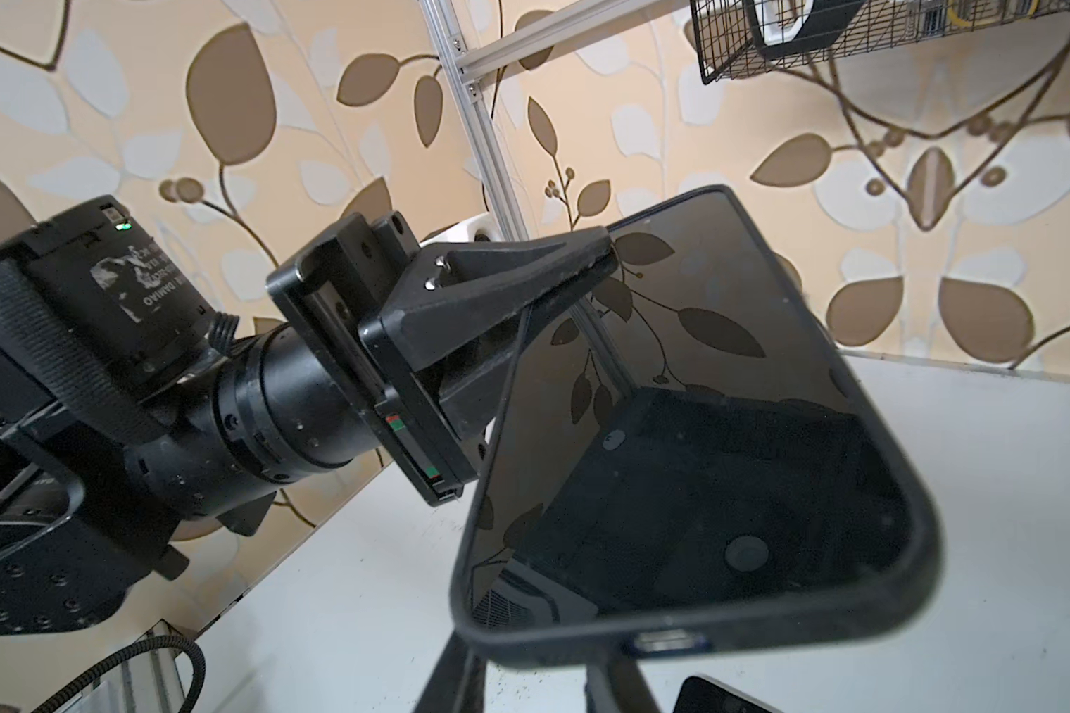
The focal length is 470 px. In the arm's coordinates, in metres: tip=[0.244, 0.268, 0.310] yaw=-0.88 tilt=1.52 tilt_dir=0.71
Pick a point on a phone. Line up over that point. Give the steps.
Phone: pixel (702, 502)
Spot straight below the gripper: (529, 637)
Error right in the picture: about 0.038 m
Error up in the picture: about -0.003 m
Picture right, in the arm's axes = (cos(yaw), sin(yaw)) = (cos(-0.88), sin(-0.88)) = (0.637, -0.771)
Picture up, in the arm's axes = (-sin(yaw), cos(yaw)) = (0.771, 0.637)
Move = error right * picture right + error up * picture up = 0.038 * (0.637, -0.771) + (-0.003) * (0.771, 0.637) = (0.022, -0.031) m
Goal = tip + move = (0.244, 0.268) + (0.022, -0.031) = (0.266, 0.237) m
Distance to move = sqrt(0.022^2 + (-0.031)^2) = 0.038 m
Lined up to begin with (within 0.02 m)? 0.038 >= 0.02, so no
